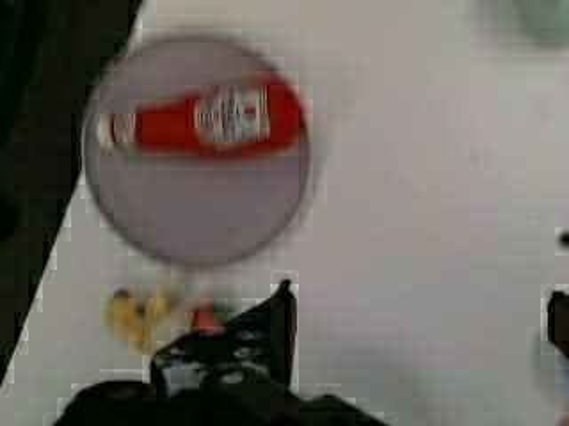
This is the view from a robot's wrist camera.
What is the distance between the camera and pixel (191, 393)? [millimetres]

About 106 mm.

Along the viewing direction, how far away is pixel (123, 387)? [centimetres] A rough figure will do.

About 10 cm.

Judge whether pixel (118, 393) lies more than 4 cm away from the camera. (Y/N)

Y.

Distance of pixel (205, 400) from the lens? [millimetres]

About 103 mm.

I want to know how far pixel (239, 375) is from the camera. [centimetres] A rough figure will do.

About 10 cm.

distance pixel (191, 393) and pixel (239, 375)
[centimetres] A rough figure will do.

About 1 cm.

